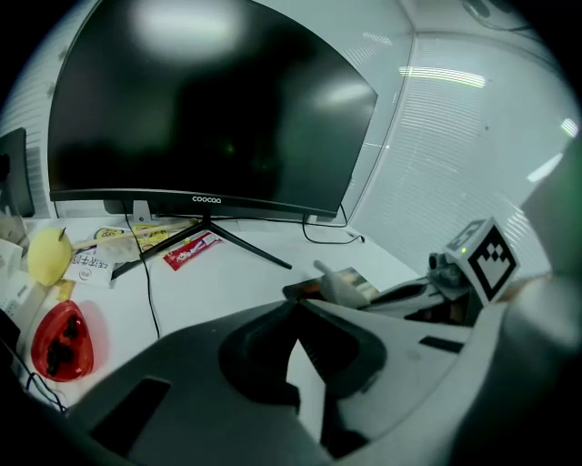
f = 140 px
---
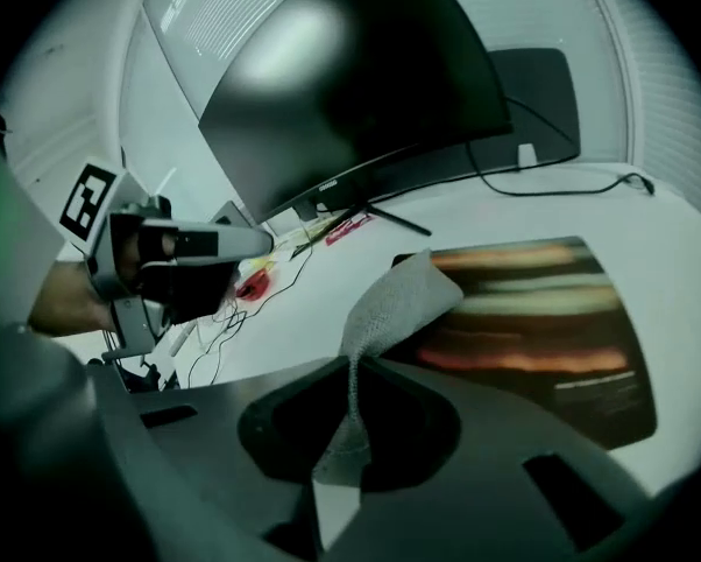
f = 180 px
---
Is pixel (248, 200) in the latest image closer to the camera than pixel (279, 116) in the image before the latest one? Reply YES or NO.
NO.
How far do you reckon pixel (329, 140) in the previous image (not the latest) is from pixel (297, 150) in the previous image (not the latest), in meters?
0.080
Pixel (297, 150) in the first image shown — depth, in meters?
0.228
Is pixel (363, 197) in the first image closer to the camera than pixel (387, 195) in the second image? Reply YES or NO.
NO.
